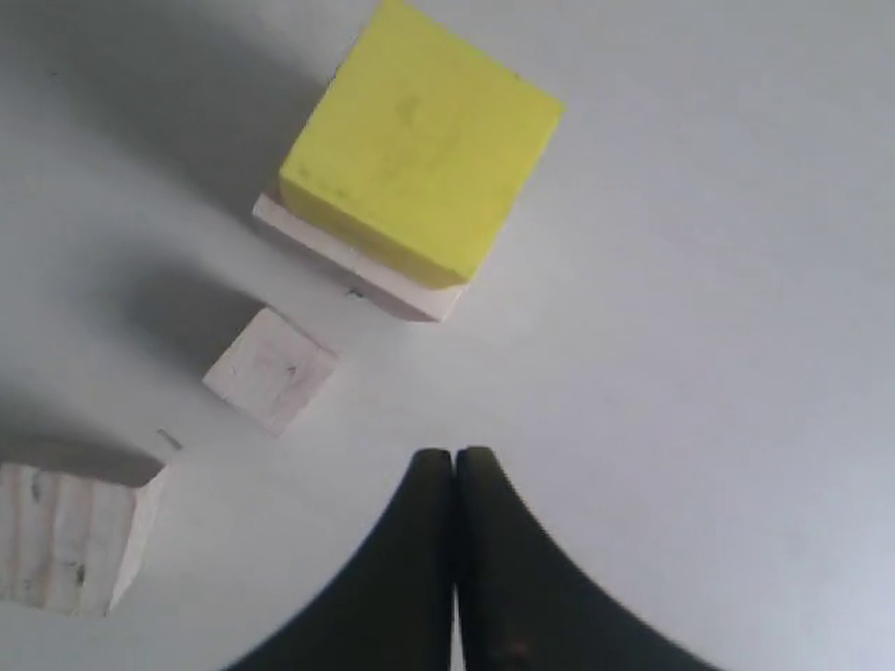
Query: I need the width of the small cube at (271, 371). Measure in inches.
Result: Around 1.5 inches
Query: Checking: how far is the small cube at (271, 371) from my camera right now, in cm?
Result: Around 27.8 centimeters
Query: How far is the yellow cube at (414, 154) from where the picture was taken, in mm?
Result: Around 191 millimeters
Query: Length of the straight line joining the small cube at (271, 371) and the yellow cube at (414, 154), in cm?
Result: Around 12.6 centimeters
